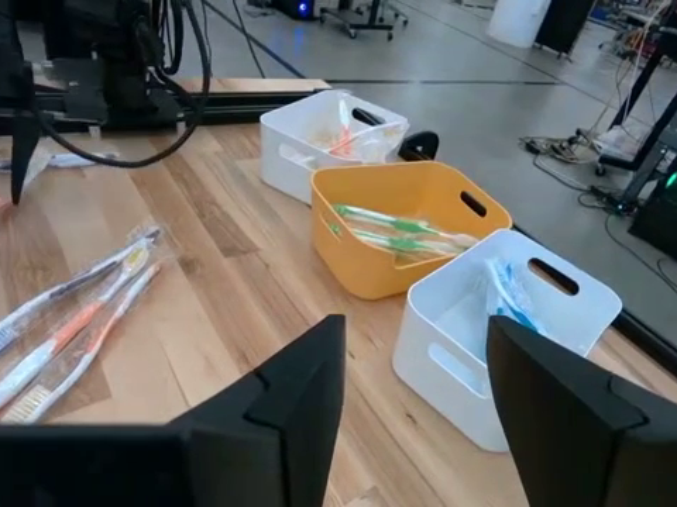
Compute the left/right, up/down and forward/back components of the move to the toothbrush located at (30,407), in the hand frame. Tell me briefly. Answer: Estimate: 23.9 centimetres left, 14.5 centimetres down and 14.9 centimetres forward.
